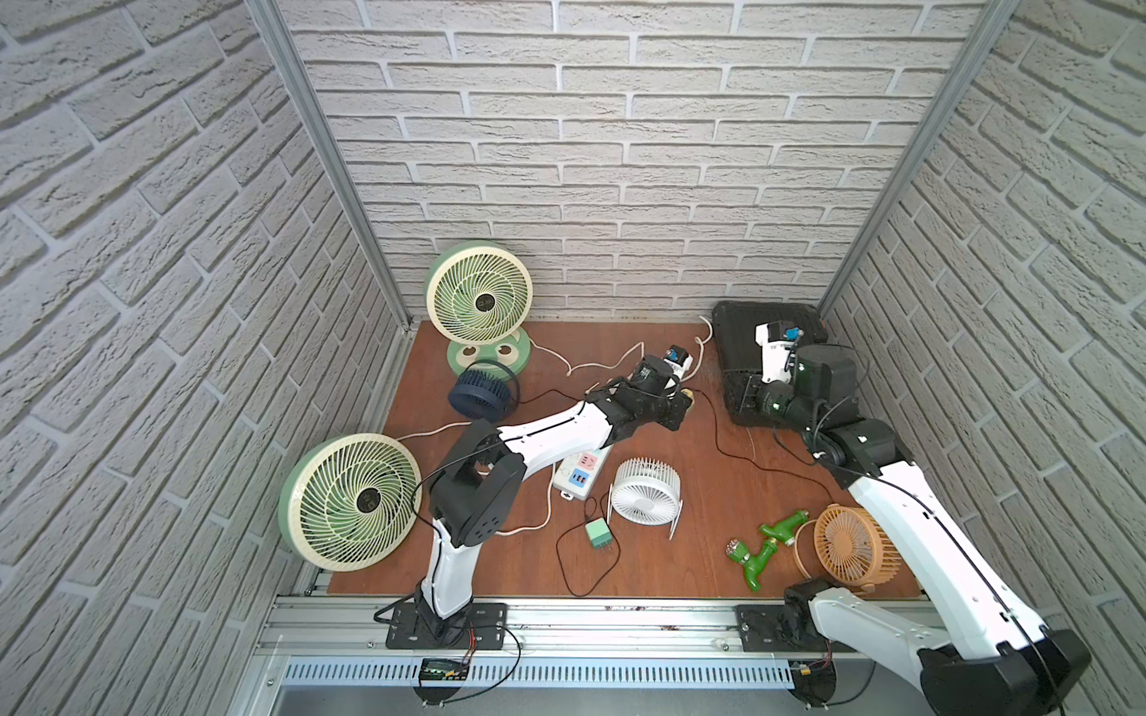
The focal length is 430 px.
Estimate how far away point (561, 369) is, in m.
1.096
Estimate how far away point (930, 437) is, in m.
0.851
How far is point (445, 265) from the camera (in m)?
0.871
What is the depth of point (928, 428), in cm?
85.8
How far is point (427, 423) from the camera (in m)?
1.016
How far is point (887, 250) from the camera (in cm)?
98.3
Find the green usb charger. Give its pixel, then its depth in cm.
(598, 527), 85.0 cm
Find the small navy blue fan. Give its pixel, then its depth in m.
(475, 395), 0.920 m
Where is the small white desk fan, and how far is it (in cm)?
(646, 490), 78.7 cm
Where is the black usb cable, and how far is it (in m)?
(585, 524), 0.849 m
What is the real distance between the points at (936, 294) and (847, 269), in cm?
27.2
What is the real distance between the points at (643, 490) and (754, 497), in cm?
28.9
